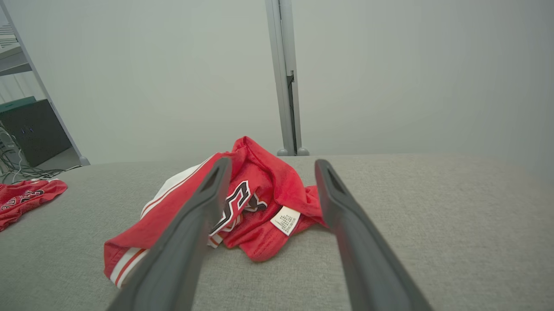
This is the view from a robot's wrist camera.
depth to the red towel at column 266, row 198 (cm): 25.6
